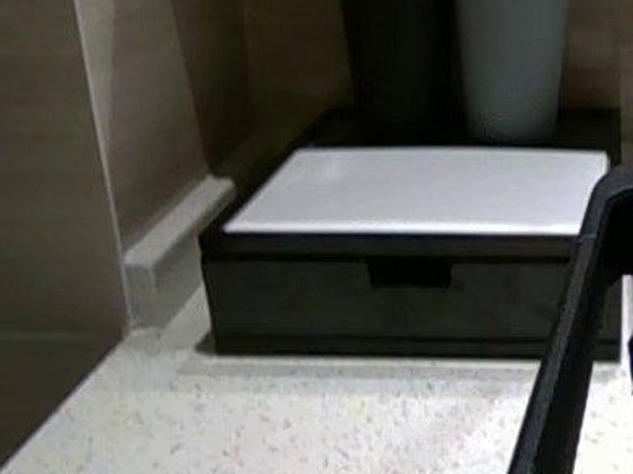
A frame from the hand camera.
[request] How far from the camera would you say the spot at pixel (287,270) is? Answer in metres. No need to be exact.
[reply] 0.56 m
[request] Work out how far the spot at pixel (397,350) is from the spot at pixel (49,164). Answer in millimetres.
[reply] 204 mm
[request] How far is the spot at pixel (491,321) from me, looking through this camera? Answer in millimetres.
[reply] 543 mm
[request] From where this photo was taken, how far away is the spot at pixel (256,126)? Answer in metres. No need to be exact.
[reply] 0.83 m
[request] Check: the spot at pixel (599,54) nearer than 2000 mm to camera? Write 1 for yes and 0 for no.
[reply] 1
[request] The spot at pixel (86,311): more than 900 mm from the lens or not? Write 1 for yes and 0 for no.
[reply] 0
